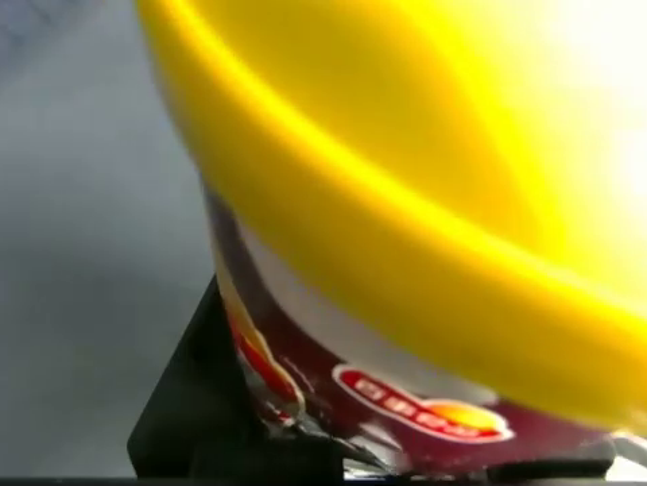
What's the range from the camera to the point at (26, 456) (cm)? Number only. 17.1
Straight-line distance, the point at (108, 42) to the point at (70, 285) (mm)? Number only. 161
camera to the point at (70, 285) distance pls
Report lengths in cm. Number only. 20.4
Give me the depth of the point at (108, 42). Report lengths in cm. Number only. 27.4
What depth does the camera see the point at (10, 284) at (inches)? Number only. 7.8
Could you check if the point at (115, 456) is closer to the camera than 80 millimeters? no
